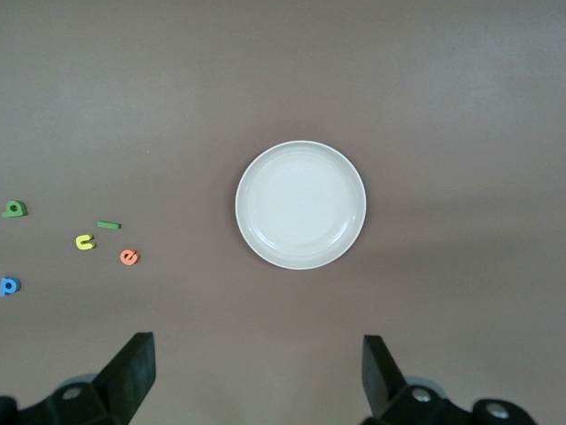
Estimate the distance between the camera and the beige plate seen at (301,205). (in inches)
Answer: 21.8
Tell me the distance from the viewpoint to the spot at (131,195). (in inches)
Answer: 21.7
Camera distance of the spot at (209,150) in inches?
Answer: 21.2
